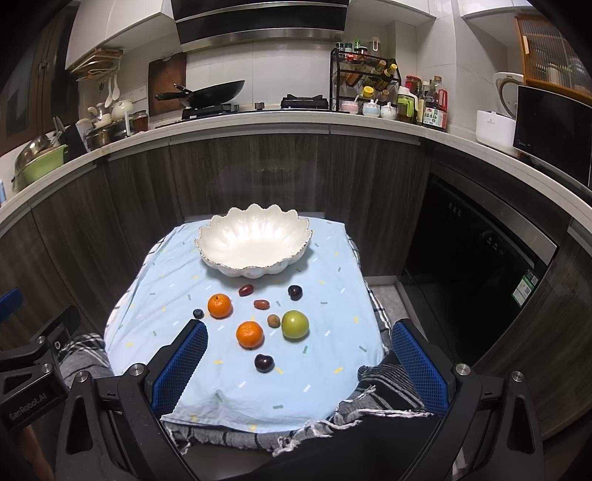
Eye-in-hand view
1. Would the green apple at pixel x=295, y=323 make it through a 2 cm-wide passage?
No.
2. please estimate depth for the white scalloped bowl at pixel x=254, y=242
62 cm.
